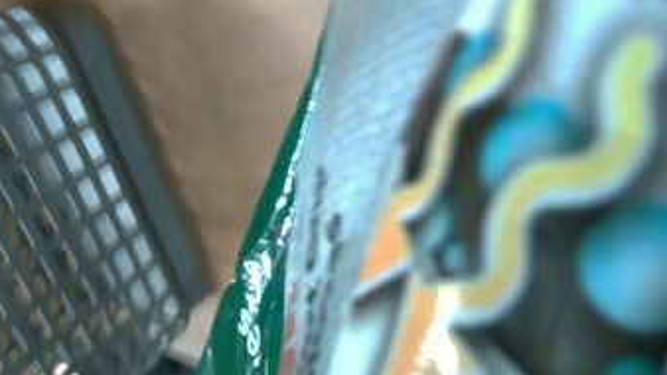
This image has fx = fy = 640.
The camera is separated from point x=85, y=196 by 540 millimetres.
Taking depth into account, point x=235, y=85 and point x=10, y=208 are 206 millimetres apart.
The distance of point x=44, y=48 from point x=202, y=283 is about 268 millimetres.
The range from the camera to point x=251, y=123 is 459 millimetres.
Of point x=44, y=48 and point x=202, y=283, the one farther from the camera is point x=202, y=283.
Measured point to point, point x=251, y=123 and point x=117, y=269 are 210 millimetres apart.
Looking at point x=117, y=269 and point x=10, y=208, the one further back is point x=117, y=269.
